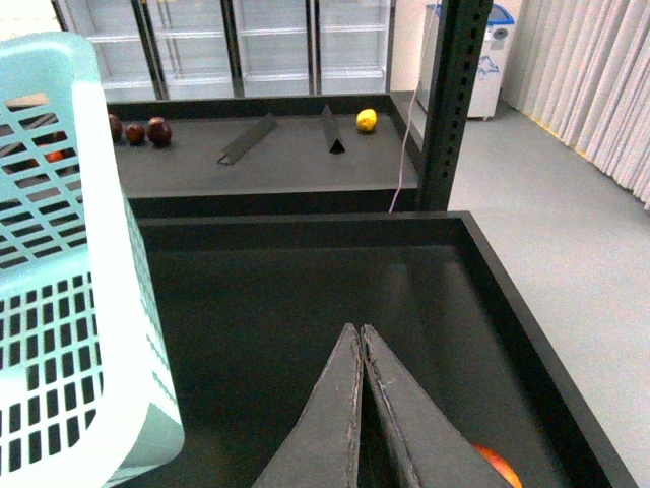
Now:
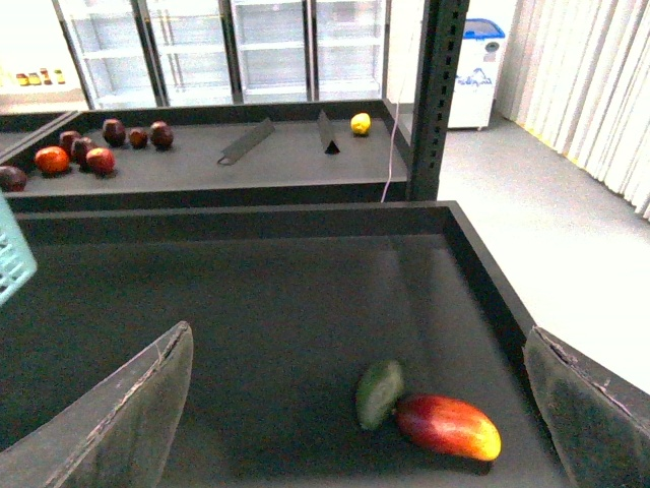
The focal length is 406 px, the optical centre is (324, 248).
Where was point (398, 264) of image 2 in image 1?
[409, 280]
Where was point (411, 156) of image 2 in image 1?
[423, 162]
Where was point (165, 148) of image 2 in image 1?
[163, 146]
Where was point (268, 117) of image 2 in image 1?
[270, 111]
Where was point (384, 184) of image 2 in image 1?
[394, 191]
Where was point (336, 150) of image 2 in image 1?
[342, 150]
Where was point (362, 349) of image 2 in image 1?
hidden
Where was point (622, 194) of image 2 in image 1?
[630, 190]
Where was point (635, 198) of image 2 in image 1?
[644, 194]
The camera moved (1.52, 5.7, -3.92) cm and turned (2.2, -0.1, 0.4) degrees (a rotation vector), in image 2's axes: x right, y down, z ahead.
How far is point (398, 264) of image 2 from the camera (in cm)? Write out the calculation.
In image 1: (409, 280)
Lens distortion: small
Corrected for the turn = (409, 280) rotated by (-2.2, 0.1, -0.4) degrees = (410, 295)
Disparity in y = 295 - 264 = 31 px
Pixels from centre = 295 - 248 = 47 px
Depth = (focal length * move down - pixels from centre * move ahead) / disparity = (406 * 5.7 - 47 * (-3.92)) / 31 = (2314.2 - (-184.24)) / 31 = 2498.44 / 31 = 80.6 cm
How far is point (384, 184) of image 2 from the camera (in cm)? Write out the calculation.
In image 1: (394, 191)
Lens distortion: small
Corrected for the turn = (394, 191) rotated by (-2.2, 0.1, -0.4) degrees = (394, 206)
Disparity in y = 206 - 184 = 22 px
Pixels from centre = 206 - 248 = -42 px
Depth = (focal length * move down - pixels from centre * move ahead) / disparity = (406 * 5.7 - (-42) * (-3.92)) / 22 = (2314.2 - 164.64) / 22 = 2149.56 / 22 = 97.7 cm
